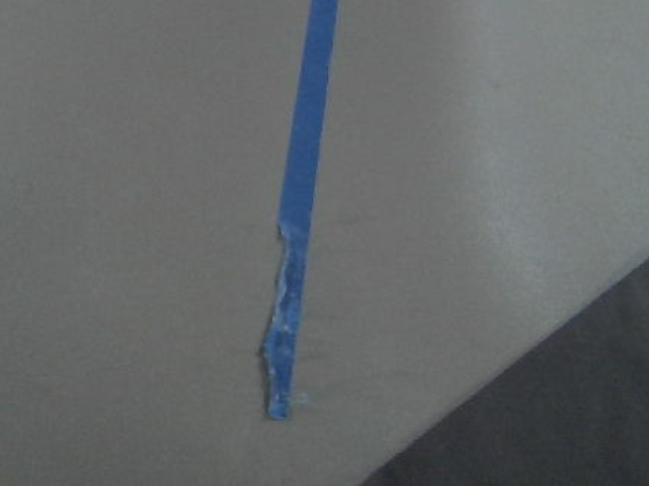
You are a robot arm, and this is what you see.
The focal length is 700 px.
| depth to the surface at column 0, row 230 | 0.197 m |
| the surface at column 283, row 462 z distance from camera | 0.173 m |
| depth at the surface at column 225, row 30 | 0.250 m |
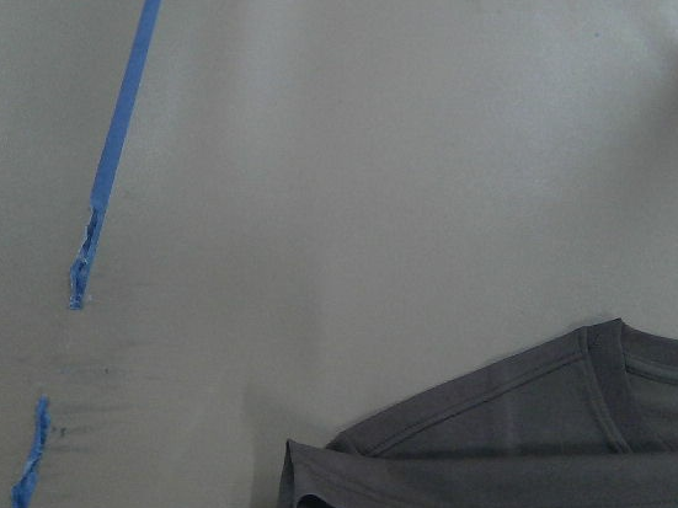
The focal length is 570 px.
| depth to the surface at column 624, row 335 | 0.303 m |
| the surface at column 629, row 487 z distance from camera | 0.275 m |
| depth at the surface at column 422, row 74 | 0.351 m |
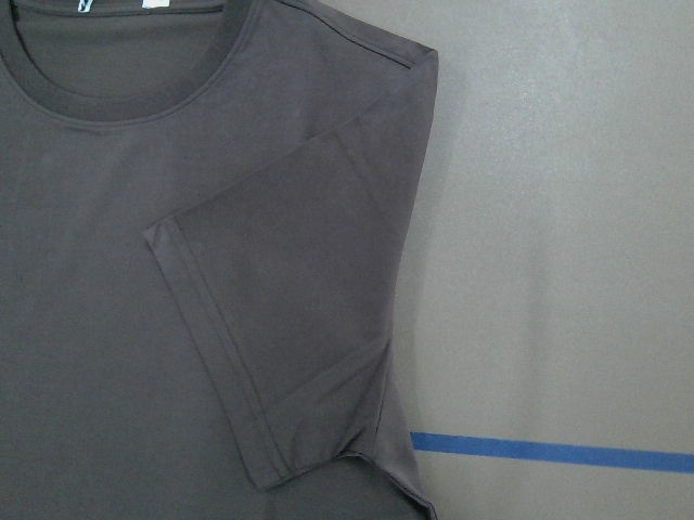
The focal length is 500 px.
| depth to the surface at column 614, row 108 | 0.300 m |
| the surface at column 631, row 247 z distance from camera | 0.288 m |
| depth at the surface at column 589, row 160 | 0.298 m |
